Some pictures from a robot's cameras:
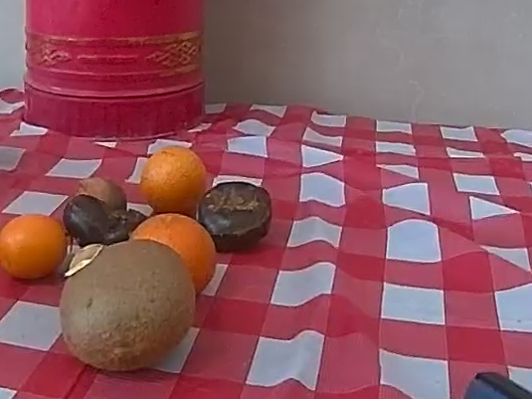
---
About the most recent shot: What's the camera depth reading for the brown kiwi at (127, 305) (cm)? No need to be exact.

27 cm.

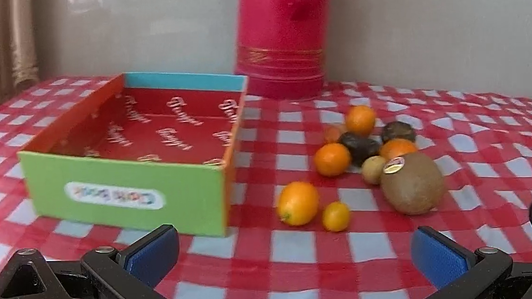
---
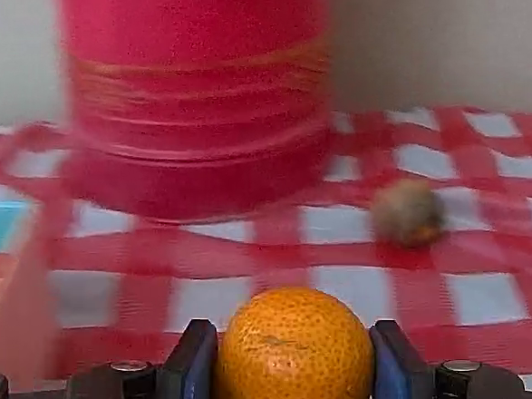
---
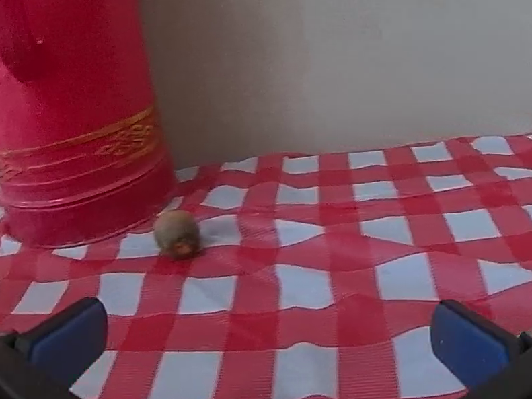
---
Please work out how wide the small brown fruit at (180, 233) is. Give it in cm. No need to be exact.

3 cm.

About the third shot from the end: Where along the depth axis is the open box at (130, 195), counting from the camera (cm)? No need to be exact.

22 cm.

